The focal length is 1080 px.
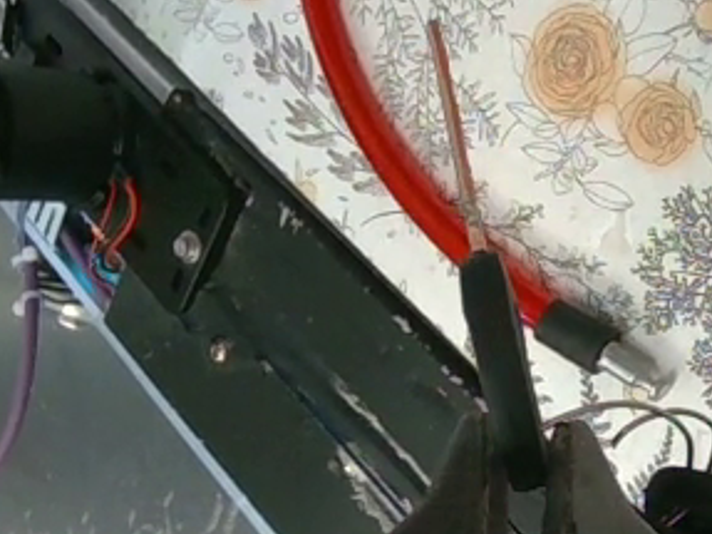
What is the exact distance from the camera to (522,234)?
385 mm

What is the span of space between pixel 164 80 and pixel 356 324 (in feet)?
0.537

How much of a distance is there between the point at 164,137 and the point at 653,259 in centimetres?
25.1

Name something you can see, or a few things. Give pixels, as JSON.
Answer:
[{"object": "key", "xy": [489, 331]}]

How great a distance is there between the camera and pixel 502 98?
39.0cm

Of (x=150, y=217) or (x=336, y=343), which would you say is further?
(x=150, y=217)

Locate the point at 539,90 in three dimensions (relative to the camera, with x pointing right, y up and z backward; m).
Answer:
(0.066, 0.062, -0.379)

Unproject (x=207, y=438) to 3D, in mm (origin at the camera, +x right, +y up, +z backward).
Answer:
(-66, -78, -505)

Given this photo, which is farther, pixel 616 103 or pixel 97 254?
pixel 97 254

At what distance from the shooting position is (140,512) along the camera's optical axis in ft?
1.786

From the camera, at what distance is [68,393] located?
0.585m

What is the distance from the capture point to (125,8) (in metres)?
0.546

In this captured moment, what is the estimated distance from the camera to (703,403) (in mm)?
336

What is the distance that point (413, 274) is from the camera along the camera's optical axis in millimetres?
421

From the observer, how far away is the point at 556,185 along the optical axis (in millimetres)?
375

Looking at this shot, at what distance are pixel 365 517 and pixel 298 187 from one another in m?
0.140

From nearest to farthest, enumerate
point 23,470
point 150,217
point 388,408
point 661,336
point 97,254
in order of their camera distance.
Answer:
point 661,336
point 388,408
point 150,217
point 97,254
point 23,470

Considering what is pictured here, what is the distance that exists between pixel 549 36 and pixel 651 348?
0.116 meters
